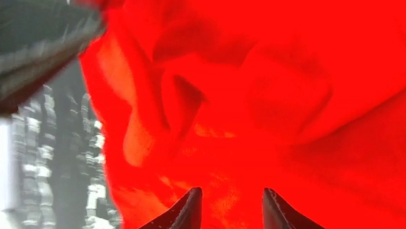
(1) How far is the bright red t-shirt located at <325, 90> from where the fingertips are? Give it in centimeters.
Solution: 7.1 cm
